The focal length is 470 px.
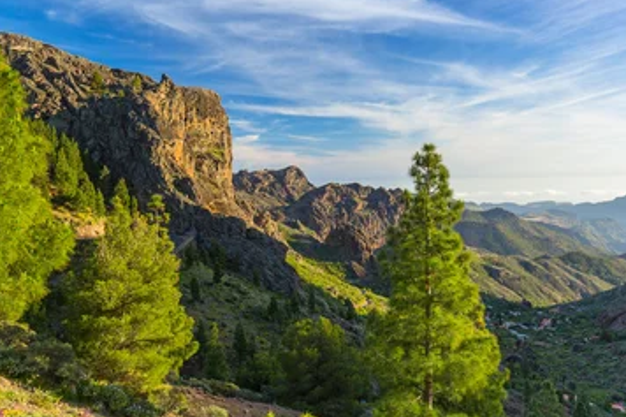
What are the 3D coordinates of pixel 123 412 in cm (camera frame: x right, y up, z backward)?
(-662, -716, -1642)

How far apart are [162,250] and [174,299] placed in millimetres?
2494

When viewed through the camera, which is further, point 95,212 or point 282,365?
point 95,212

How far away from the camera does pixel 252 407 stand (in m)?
25.6

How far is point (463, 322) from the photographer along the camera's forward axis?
16.0 metres

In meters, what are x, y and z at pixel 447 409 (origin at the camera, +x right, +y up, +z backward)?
(5.77, -8.63, -20.45)

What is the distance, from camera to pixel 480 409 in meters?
25.0

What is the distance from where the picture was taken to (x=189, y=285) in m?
70.3

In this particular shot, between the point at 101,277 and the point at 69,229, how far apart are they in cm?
785

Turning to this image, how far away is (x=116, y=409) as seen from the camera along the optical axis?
53.7 ft

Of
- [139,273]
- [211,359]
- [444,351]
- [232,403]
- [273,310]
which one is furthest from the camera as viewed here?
[273,310]

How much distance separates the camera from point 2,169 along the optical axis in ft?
32.2

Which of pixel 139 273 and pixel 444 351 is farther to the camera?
pixel 139 273

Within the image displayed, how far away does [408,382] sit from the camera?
53.6 feet

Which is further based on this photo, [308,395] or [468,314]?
[308,395]

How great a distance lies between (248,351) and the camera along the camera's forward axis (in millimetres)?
47710

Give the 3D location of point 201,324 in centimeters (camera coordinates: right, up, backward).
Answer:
(-1157, -1207, -4868)

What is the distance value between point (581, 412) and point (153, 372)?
52191 millimetres

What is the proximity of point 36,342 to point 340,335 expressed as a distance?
67.9ft

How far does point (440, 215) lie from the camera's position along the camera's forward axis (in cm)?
1629

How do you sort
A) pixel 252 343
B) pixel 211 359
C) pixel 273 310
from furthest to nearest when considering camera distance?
pixel 273 310 → pixel 252 343 → pixel 211 359

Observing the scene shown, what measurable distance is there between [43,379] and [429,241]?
14808 mm

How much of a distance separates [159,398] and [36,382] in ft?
17.1
